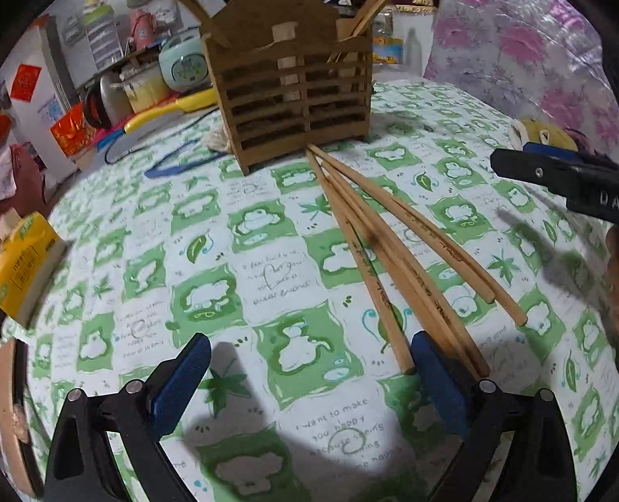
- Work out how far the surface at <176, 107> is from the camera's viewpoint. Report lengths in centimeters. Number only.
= 44.0
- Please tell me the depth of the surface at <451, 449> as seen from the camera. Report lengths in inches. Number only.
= 2.8
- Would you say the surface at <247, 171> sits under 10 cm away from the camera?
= No
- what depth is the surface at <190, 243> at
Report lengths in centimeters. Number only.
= 16.4
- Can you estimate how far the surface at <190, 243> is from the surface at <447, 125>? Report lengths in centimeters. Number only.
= 33.8
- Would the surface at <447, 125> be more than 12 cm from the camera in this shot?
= Yes
